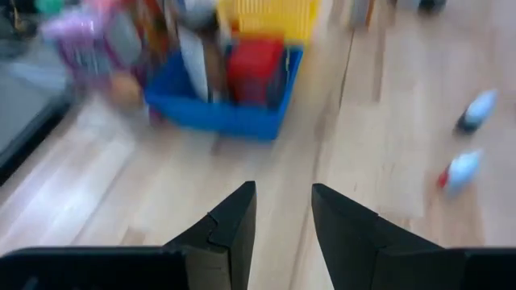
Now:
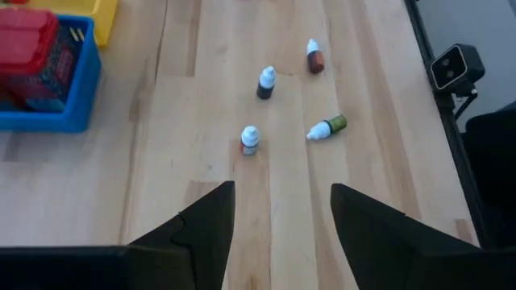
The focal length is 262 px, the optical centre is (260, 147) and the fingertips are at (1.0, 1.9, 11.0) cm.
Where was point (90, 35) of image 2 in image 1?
[300, 61]
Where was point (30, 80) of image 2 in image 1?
[258, 85]
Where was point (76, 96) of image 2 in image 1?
[286, 102]
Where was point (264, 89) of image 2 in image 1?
[469, 122]
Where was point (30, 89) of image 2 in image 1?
[252, 93]
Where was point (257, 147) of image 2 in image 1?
[465, 183]
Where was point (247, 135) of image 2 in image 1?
[464, 164]
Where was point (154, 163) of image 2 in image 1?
[337, 181]
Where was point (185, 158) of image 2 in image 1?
[371, 182]
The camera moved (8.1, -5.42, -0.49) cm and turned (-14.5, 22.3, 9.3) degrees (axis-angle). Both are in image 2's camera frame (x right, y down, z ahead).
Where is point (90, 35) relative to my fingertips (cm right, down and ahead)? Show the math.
Same point in image 1: (300, 61)
Lens distortion: small
With the camera's turn undone = (300, 61) rotated by (14.5, -22.3, -9.3) degrees = (172, -23)
Disparity in x = 172 − 90 = 82 px
Pixels from centre = 172 − 260 = -88 px
Depth = (focal length × move right − pixels from centre × move ahead) / disparity = (262 × 8.1 − (-88) × (-0.49)) / 82 = (2122.2 − 43.12) / 82 = 2079.08 / 82 = 25.4 cm
Right of the camera ≈ -16.7 cm
Down from the camera ≈ -11.0 cm
Offset = (right, down, depth) − fingertips = (-16.7, -11.0, 25.4) − (1.0, 1.9, 11.0) = (-17.7, -12.9, 14.4) cm
Is that point where the fingertips would close? no
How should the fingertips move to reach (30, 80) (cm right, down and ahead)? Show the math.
Same point in image 1: (258, 85)
Lens distortion: small
With the camera's turn undone = (258, 85) rotated by (14.5, -22.3, -9.3) degrees = (125, 9)
Disparity in x = 125 − 30 = 95 px
Pixels from centre = 125 − 260 = -135 px
Depth = (focal length × move right − pixels from centre × move ahead) / disparity = (262 × 8.1 − (-135) × (-0.49)) / 95 = (2122.2 − 66.15) / 95 = 2056.05 / 95 = 21.6 cm
Right of the camera ≈ -19.2 cm
Down from the camera ≈ -5.6 cm
Offset = (right, down, depth) − fingertips = (-19.2, -5.6, 21.6) − (1.0, 1.9, 11.0) = (-20.2, -7.5, 10.6) cm
Is that point where the fingertips would close? no
